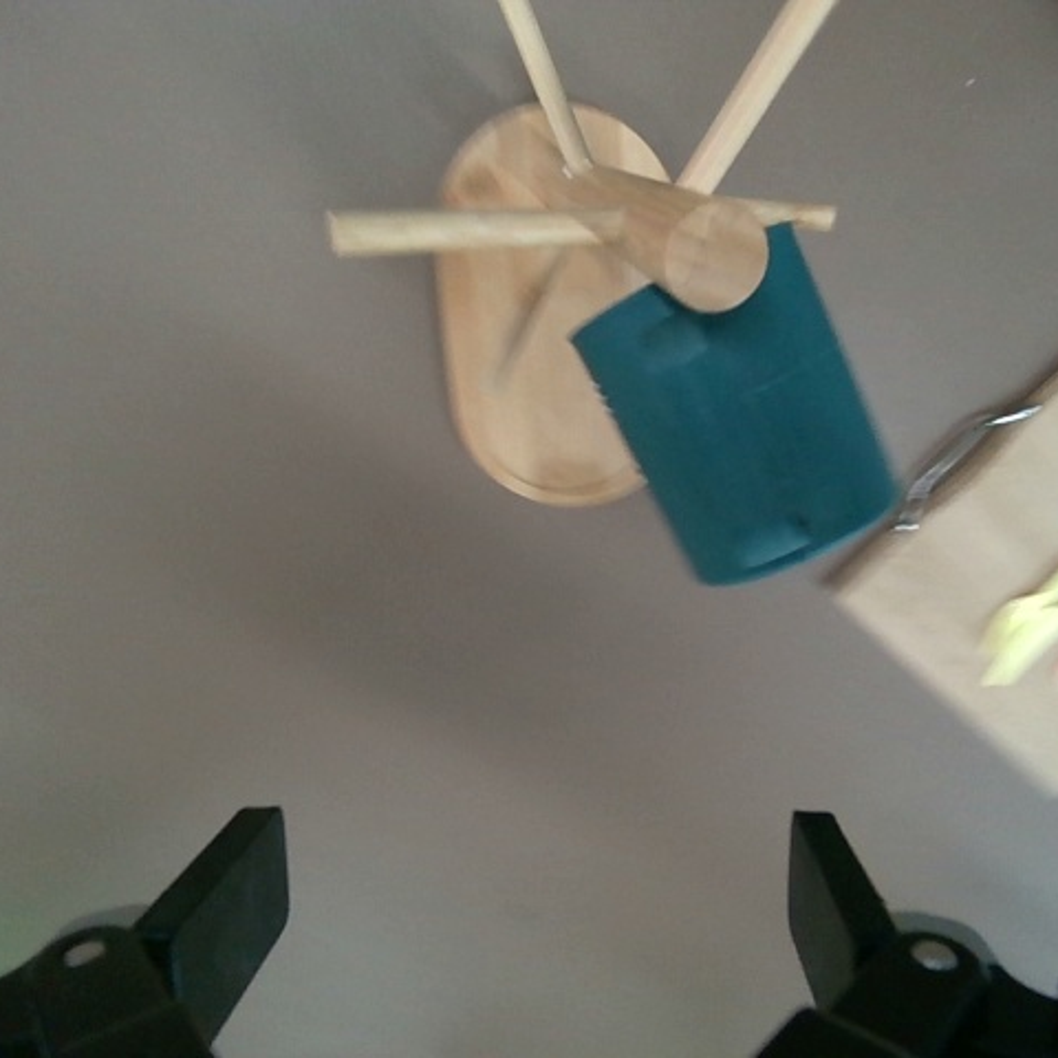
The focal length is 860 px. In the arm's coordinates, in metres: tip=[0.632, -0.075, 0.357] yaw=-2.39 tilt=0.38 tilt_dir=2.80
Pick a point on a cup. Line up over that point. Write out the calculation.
Cup: at (750, 430)
Going straight down, the gripper lands at: (457, 399)
Error right in the image ~ 0.073 m
Error up in the image ~ 0.053 m, after correcting for the viewing angle (in raw pixels, the point is below the landing spot)
Image right, in the arm's axes = (cos(yaw), sin(yaw)) = (cos(-2.39), sin(-2.39)) = (-0.731, -0.683)
Image up, in the arm's axes = (-sin(yaw), cos(yaw)) = (0.683, -0.731)
Move = error right * image right + error up * image up = 0.073 * (-0.731, -0.683) + 0.053 * (0.683, -0.731) = (-0.017, -0.089) m
New position = tip + move = (0.632, -0.075) + (-0.017, -0.089) = (0.615, -0.164) m
Length of the move = sqrt((-0.017)**2 + (-0.089)**2) = 0.091 m
Lined up before the move (within 0.02 m)? 0.091 >= 0.02, so no
